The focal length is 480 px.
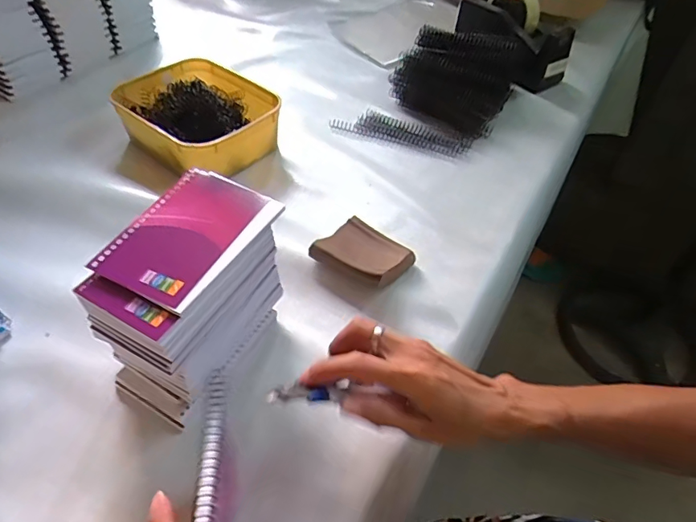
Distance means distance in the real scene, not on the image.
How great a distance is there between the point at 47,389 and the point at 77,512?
0.378 ft

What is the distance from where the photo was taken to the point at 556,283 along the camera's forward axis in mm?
1581

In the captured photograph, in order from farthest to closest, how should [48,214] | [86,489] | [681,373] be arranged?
[681,373] → [48,214] → [86,489]

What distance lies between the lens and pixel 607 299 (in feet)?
4.962

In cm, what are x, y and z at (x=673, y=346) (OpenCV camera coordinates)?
(98.6, 25.8, 146.3)

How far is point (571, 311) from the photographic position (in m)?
1.528

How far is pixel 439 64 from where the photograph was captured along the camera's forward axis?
73.0 cm

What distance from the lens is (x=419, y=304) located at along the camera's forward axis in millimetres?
493

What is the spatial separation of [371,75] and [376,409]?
65.9 centimetres

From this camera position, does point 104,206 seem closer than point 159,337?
No

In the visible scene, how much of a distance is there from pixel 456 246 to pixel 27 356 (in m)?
0.448

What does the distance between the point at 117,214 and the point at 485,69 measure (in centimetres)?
56.2

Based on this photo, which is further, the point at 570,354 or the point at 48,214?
the point at 570,354

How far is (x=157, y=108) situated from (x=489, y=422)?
0.566 meters

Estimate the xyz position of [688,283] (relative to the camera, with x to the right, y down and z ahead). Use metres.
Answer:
(0.952, 0.063, 1.345)

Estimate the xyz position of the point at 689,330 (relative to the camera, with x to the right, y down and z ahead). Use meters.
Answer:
(1.016, 0.206, 1.437)

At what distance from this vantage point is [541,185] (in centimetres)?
66.2

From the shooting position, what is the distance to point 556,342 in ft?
5.029

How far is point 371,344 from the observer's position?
1.127 feet

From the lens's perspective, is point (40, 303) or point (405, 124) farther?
point (405, 124)

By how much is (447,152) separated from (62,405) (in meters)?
0.546

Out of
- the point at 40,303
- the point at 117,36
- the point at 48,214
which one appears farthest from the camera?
the point at 117,36

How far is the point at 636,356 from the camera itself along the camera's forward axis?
1507 mm
